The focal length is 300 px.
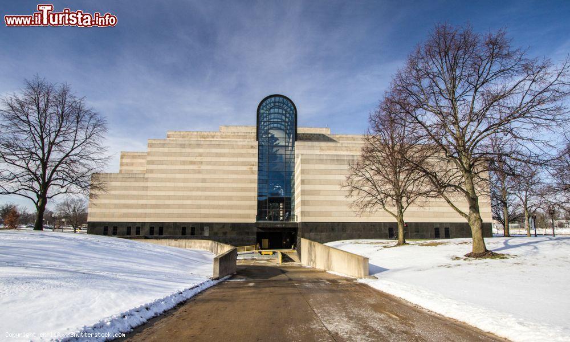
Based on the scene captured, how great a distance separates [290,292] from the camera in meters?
11.1

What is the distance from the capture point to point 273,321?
7098mm

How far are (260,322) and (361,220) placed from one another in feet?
124

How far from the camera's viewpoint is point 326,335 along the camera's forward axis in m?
6.11

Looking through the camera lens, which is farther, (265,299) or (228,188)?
(228,188)

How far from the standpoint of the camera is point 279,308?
27.8 ft

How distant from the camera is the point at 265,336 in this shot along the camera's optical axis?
6.03 meters

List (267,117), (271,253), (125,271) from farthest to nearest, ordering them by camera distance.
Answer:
1. (267,117)
2. (271,253)
3. (125,271)

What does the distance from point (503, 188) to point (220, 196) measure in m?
38.5

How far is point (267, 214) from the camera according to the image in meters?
50.2

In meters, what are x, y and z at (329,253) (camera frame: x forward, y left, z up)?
(21.09, -3.11, -5.73)

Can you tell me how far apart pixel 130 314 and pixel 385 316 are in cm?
608

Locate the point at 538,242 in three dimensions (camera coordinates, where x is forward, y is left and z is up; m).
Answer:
(17.53, -14.65, -4.14)

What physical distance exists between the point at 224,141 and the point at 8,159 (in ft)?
103

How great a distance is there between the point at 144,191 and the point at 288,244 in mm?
25809

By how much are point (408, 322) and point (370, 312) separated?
1.16 meters

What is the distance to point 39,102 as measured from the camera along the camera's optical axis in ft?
80.4

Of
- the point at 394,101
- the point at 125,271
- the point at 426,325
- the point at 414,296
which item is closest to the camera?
the point at 426,325

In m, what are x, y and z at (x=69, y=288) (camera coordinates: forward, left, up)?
(7.64, 5.42, -2.95)

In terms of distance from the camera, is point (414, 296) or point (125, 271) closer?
point (414, 296)

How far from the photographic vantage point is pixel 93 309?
6695mm

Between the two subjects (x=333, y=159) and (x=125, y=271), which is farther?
(x=333, y=159)

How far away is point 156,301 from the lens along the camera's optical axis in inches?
320
